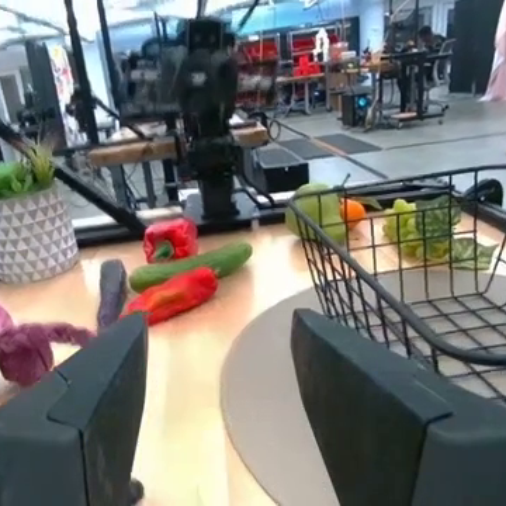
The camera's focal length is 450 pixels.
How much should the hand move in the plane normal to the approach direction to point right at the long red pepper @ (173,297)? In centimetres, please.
Go 3.0 centimetres to the left and 15.7 centimetres down.
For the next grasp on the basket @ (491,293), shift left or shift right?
Right!
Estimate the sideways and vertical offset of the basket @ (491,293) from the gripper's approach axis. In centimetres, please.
In the end effector's frame, pointing the fingers straight at the basket @ (491,293) calls for a shift of 28.4 centimetres to the right and 13.4 centimetres down.
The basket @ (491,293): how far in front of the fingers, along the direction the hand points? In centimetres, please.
That'd be 30.6 centimetres.
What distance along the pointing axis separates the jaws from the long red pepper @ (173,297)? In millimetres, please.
About 344 millimetres along the axis.
